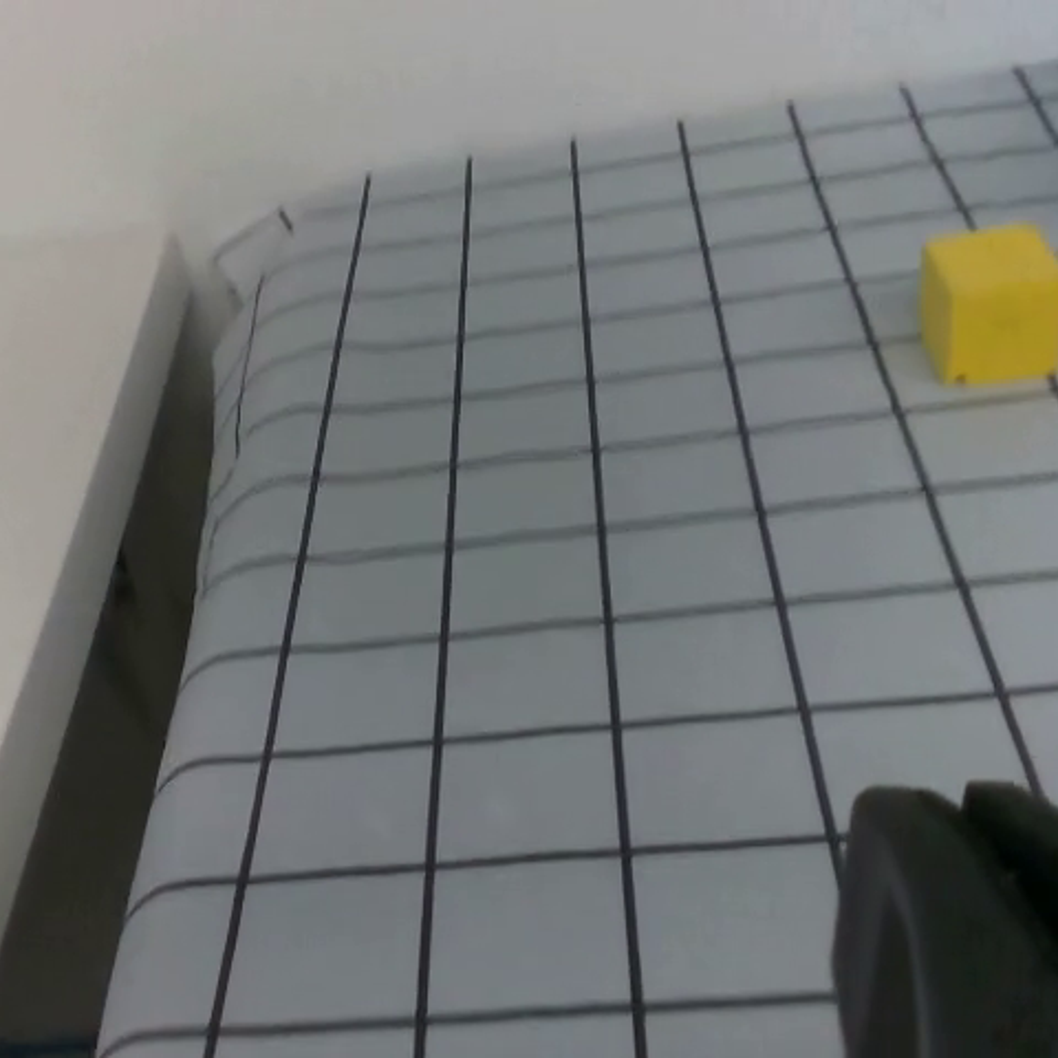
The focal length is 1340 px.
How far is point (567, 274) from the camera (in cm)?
57.0
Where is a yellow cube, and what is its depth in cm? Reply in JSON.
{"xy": [995, 300], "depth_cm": 44.1}
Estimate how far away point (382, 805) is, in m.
0.365
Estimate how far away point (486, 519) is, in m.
0.453
